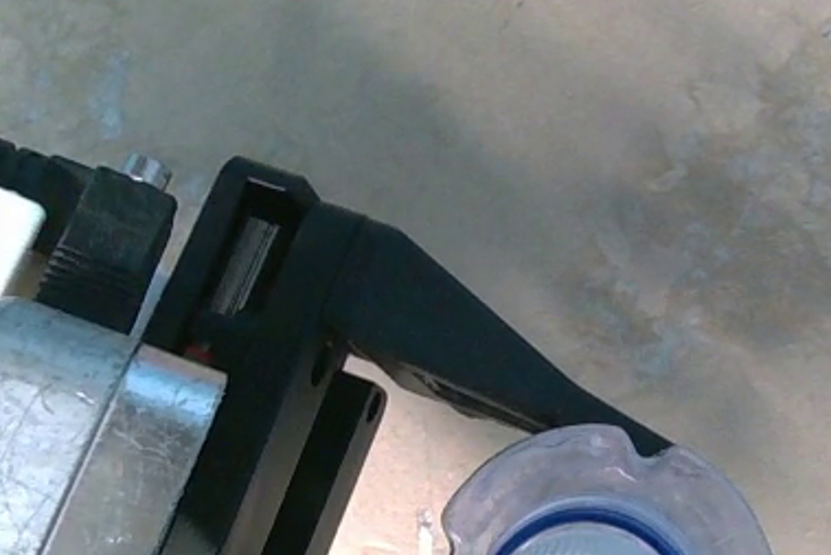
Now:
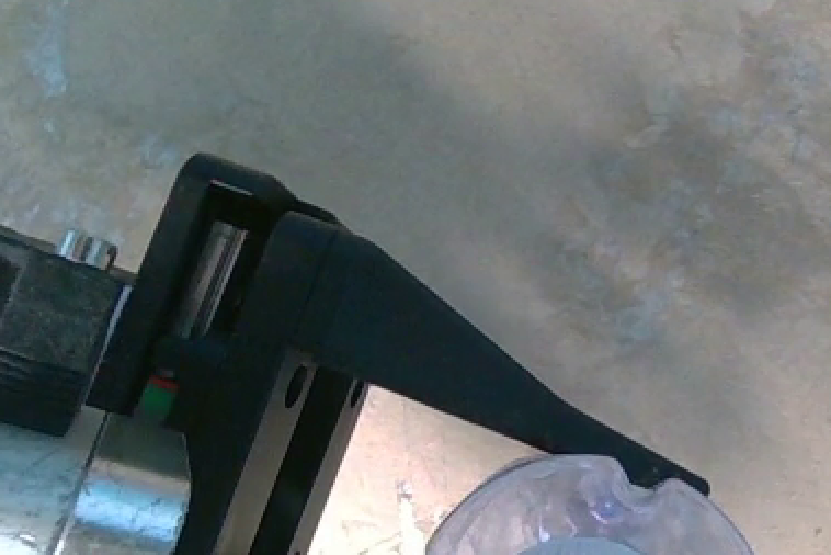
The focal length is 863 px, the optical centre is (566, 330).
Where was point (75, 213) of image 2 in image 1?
hidden
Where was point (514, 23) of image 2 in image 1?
[541, 74]
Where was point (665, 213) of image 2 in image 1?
[683, 254]
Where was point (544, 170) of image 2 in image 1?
[568, 211]
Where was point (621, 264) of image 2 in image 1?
[640, 302]
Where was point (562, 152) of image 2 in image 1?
[585, 195]
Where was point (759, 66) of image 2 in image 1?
[775, 116]
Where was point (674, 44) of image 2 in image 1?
[693, 95]
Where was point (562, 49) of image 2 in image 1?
[586, 99]
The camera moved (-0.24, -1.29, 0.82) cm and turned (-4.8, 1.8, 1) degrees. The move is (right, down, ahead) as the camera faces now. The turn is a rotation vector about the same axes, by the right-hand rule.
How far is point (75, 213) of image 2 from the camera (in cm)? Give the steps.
In image 1: hidden, so can't triangulate
Depth ~ 29.4 cm
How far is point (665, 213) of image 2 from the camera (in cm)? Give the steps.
In image 1: (683, 254)
Lens distortion: small
Without the rotation = (683, 254) rotated by (4.8, -1.8, -1) degrees = (655, 179)
Shift in y = 179 - 213 = -34 px
Pixels from centre = 179 - 330 = -151 px
Depth = (focal length * move down - pixels from centre * move ahead) / shift = (863 * (-1.29) - (-151) * 0.82) / (-34) = (-1113.27 - (-123.82)) / (-34) = -989.45 / (-34) = 29.1 cm
